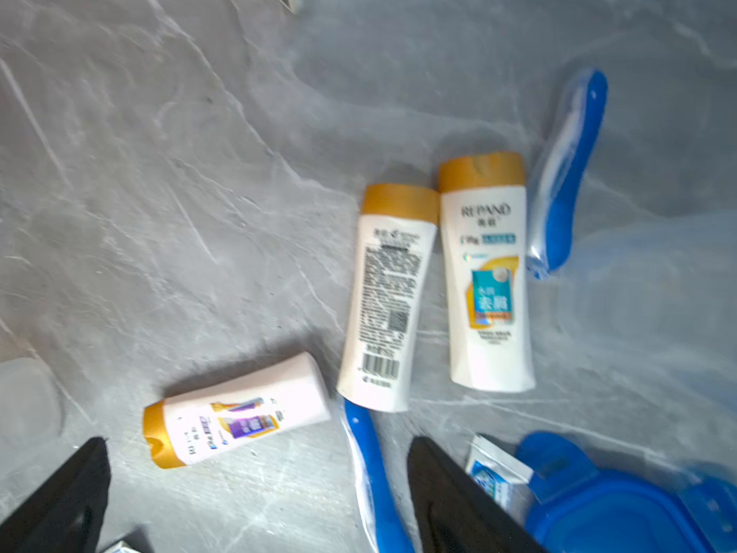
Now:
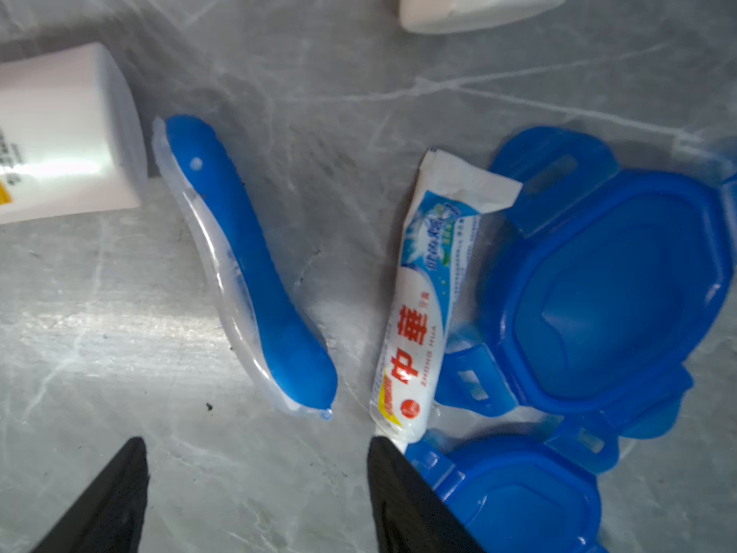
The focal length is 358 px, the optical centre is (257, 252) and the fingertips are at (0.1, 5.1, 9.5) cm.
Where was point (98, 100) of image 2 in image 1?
[314, 382]
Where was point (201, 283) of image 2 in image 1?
[339, 487]
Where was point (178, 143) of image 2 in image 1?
[343, 414]
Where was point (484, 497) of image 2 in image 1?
out of view
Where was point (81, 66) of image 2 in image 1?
[303, 365]
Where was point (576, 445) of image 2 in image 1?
out of view
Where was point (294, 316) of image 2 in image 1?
[396, 517]
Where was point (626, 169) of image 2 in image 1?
[606, 471]
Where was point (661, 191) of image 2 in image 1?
[633, 491]
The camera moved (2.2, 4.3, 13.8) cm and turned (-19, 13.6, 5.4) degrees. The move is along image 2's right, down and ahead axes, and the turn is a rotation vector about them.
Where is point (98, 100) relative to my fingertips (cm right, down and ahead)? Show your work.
Match in image 1: (314, 382)
Lens distortion: small, but non-square pixels can throw off triangulation
Depth ~ 8.6 cm
Right of the camera ~ -3.8 cm
Down from the camera ~ -3.4 cm
Offset = (right, down, depth) - fingertips = (-3.8, -3.4, 8.6) - (0.1, 5.1, 9.5) = (-3.9, -8.5, -0.9) cm
Between the fingers? no
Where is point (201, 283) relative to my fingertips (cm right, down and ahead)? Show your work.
Match in image 1: (339, 487)
Lens distortion: small
Corrected for the turn = (339, 487) rotated by (19, -13.6, -5.4) degrees = (260, 336)
Shift in x = 260 - 201 = 59 px
Pixels from centre = 260 - 257 = 3 px
Depth = (focal length * move right - pixels from centre * move ahead) / shift = (358 * 2.2 - 3 * 13.8) / 59 = (787.6 - 41.4) / 59 = 746.2 / 59 = 12.6 cm
Right of the camera = (x - centre x) * depth / focal length = (201 - 257) * 12.6 / 358 = -2.0 cm
Down from the camera = (y - centre y) * depth / focal length = (283 - 252) * 12.6 / 358 = 1.1 cm
Offset = (right, down, depth) - fingertips = (-2.0, 1.1, 12.6) - (0.1, 5.1, 9.5) = (-2.1, -4.0, 3.1) cm
Between the fingers? no
